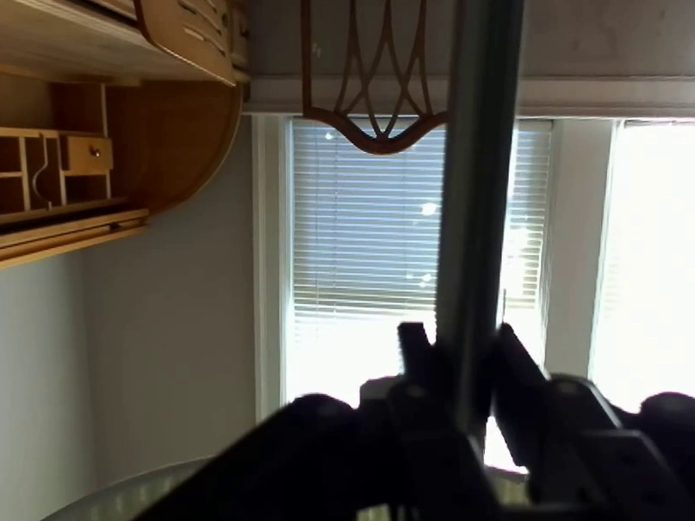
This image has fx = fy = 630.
Let me know the depth of pixel (294,151). [m] Return JSON.
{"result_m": 1.67}
Which lies at a shorter distance from the camera: pixel (613,108) or pixel (313,237)? Return JSON.
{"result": "pixel (613,108)"}
what is distance of pixel (556,282) to the camera
[m] Return JSON.
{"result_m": 1.55}
I need to know if pixel (199,176) is closer than 1m to the camera. Return JSON.
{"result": false}
